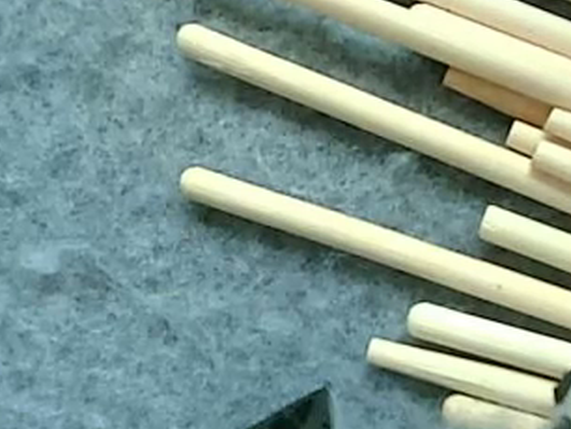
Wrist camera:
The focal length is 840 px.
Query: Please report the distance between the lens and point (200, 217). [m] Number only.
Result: 0.145
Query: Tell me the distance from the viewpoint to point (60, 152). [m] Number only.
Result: 0.151
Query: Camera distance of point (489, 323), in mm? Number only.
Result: 131
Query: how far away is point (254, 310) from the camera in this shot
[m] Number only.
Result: 0.141
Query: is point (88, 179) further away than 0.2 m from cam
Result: No
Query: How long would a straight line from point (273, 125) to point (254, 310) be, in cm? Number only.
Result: 3.2
